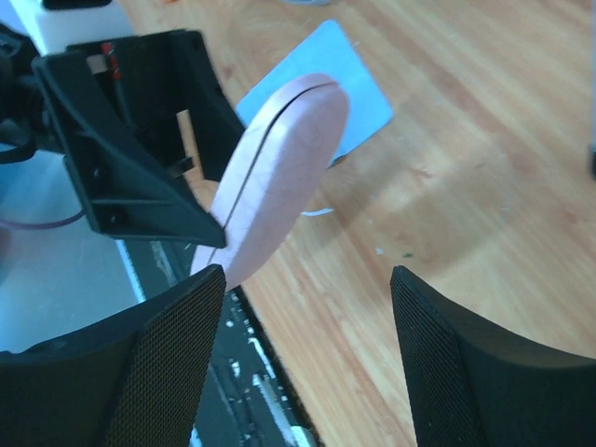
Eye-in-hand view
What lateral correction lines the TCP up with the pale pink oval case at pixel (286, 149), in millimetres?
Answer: Best guess: 11 millimetres left.
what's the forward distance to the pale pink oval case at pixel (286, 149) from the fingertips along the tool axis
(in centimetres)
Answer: The pale pink oval case at pixel (286, 149) is 6 centimetres ahead.
